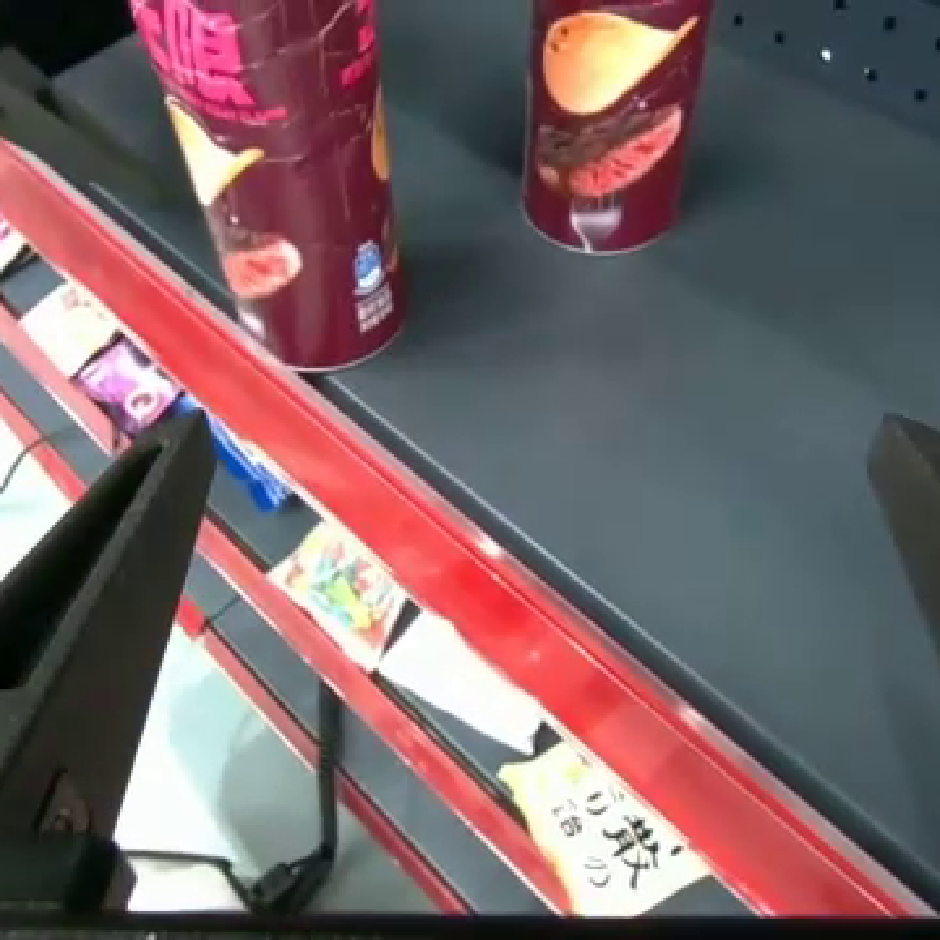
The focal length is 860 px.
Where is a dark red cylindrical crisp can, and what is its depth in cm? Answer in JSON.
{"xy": [262, 63], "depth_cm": 20.6}
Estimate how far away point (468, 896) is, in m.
0.955
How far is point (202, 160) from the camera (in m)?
0.239
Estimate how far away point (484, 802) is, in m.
0.637
